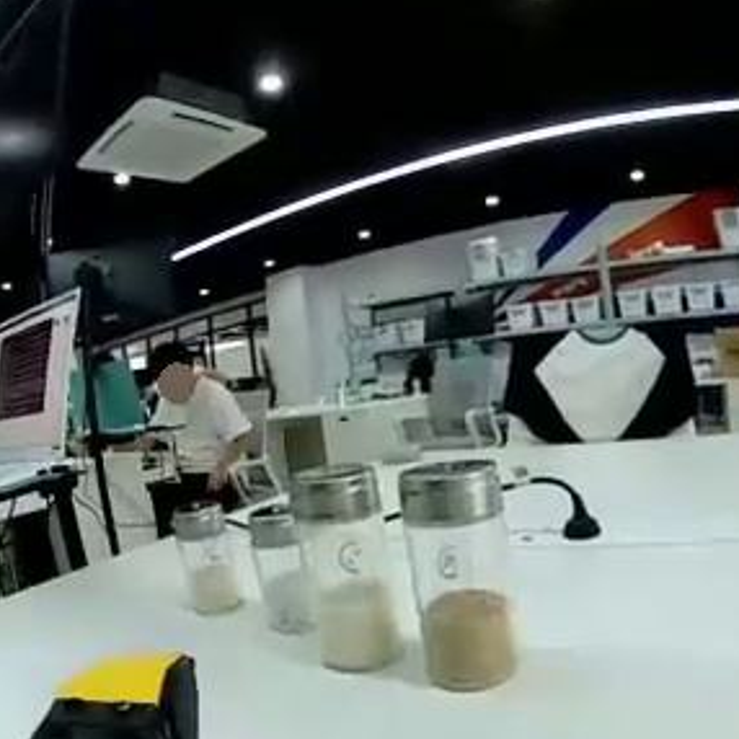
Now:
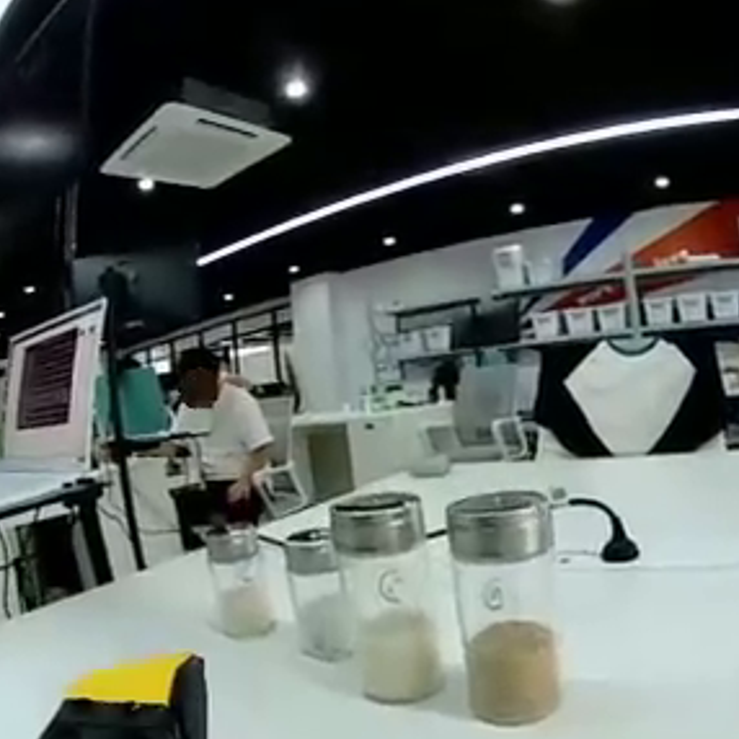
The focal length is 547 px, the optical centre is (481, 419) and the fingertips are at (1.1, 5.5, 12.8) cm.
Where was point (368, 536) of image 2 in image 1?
[324, 503]
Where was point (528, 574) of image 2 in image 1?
[480, 542]
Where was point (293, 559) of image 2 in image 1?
[256, 535]
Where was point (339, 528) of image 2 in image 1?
[297, 497]
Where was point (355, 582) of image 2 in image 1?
[314, 554]
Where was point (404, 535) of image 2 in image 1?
[360, 502]
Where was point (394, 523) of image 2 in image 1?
[349, 490]
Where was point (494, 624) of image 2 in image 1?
[449, 592]
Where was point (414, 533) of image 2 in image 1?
[369, 502]
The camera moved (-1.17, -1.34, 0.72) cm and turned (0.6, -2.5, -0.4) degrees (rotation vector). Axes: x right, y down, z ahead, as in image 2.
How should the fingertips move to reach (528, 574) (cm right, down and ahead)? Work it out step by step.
Same point in image 1: (480, 542)
Lens distortion: too large to triangulate
Depth ≈ 25.7 cm
Right of the camera ≈ 2.3 cm
Down from the camera ≈ 7.5 cm
Offset = (right, down, depth) − fingertips = (2.3, 7.5, 25.7) − (1.1, 5.5, 12.8) = (1.2, 2.0, 12.9) cm
Is that point where the fingertips would close? no
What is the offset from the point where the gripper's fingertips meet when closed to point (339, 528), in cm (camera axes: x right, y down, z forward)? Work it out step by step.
Same point in image 1: (297, 497)
Lens distortion: small
With the camera's turn undone = (297, 497) rotated by (-0.6, 2.5, 0.4) degrees = (322, 501)
Parallax in y = 501 − 528 = -27 px
Pixels from centre = 501 − 419 = 82 px
Depth = (focal length × move down − pixels from centre × move ahead) ÷ parallax = (547 × (-1.34) − 82 × 0.72) ÷ (-27) = (-732.98 − 59.04) ÷ (-27) = -792.02 ÷ (-27) = 29.3 cm
Right of the camera ≈ -7.9 cm
Down from the camera ≈ 6.0 cm
Offset = (right, down, depth) − fingertips = (-7.9, 6.0, 29.3) − (1.1, 5.5, 12.8) = (-9.0, 0.5, 16.5) cm
Is that point where the fingertips would close? no
